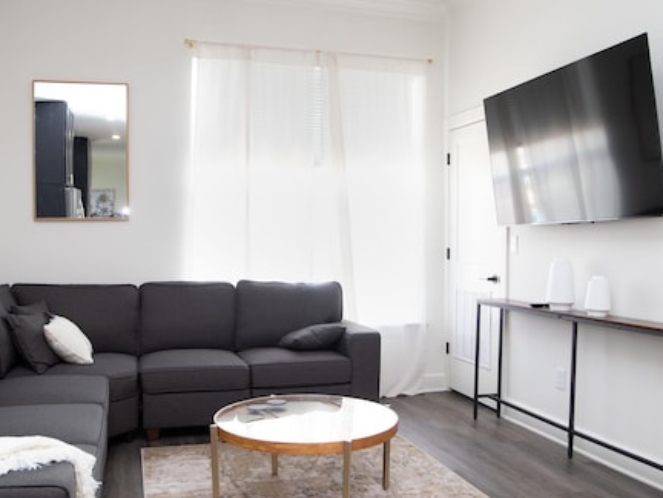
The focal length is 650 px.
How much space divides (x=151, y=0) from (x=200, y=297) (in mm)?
2117

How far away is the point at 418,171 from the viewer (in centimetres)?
512

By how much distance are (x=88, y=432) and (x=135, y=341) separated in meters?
1.79

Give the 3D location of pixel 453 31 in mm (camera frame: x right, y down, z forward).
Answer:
(955, -1700, 5128)

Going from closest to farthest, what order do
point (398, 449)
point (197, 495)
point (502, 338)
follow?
1. point (197, 495)
2. point (398, 449)
3. point (502, 338)

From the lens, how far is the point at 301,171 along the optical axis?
4875 mm

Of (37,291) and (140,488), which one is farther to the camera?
(37,291)

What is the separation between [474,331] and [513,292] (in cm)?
57

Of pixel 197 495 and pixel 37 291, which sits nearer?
pixel 197 495

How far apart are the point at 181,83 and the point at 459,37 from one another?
84.1 inches

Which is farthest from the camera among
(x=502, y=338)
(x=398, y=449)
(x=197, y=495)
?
(x=502, y=338)

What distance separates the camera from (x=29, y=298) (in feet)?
13.6

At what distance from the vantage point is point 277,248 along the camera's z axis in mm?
4811

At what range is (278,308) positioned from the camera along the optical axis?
14.8 ft

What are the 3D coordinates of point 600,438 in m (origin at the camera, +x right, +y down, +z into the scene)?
(1.46, 1.03, 3.54)

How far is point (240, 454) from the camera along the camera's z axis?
358cm

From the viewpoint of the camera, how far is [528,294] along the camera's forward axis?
421 centimetres

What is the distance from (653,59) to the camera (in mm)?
3236

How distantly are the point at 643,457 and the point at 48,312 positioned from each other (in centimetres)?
344

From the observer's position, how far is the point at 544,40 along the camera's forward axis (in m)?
4.06

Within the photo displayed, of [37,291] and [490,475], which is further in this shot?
[37,291]

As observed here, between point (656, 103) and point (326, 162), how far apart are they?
242 cm

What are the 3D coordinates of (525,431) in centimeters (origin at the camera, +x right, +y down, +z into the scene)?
(122, 115, 411)
